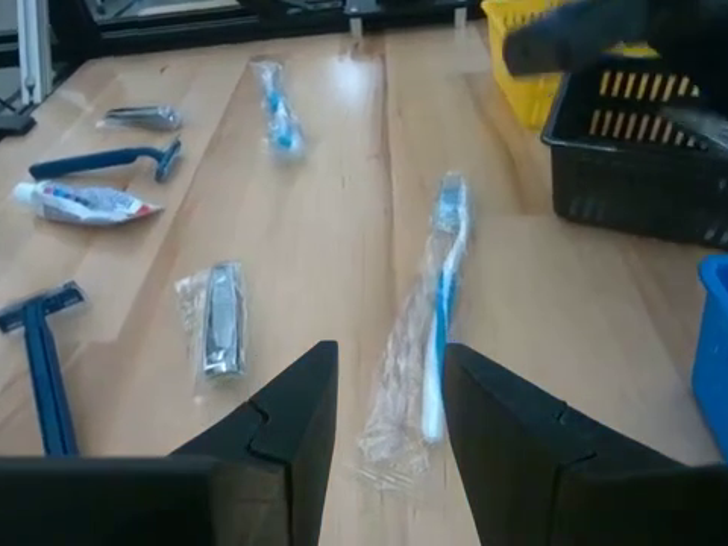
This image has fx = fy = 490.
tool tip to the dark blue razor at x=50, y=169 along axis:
27 cm
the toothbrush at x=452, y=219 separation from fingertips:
17 cm
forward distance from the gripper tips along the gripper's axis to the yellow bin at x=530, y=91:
25 cm
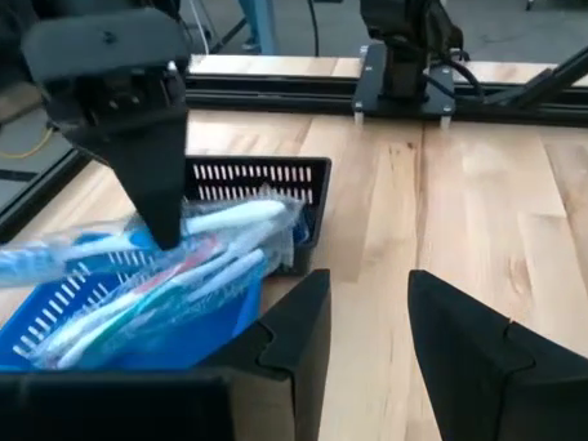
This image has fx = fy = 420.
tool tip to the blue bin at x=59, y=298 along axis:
16 cm
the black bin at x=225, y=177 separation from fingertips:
32 cm
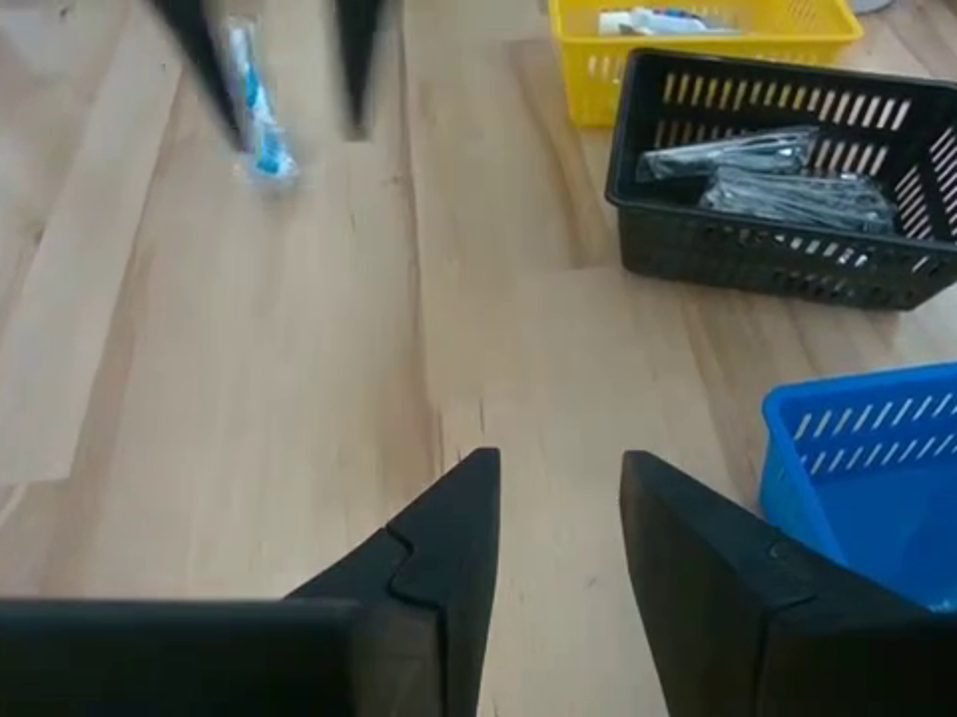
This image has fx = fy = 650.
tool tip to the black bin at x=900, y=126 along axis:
23 cm
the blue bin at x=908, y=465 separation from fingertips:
19 cm
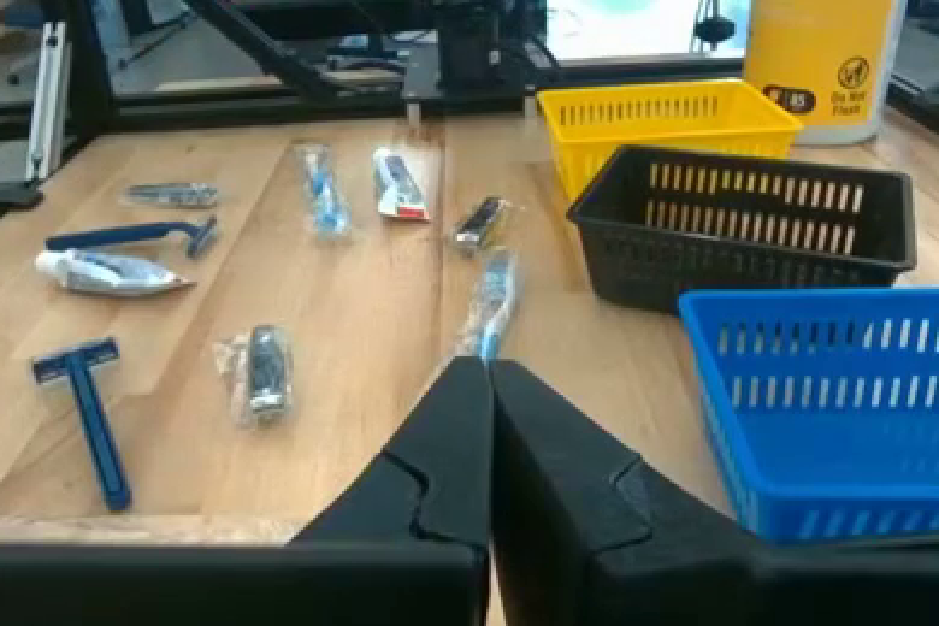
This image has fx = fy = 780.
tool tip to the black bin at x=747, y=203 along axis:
35 cm
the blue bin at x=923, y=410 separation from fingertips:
29 cm
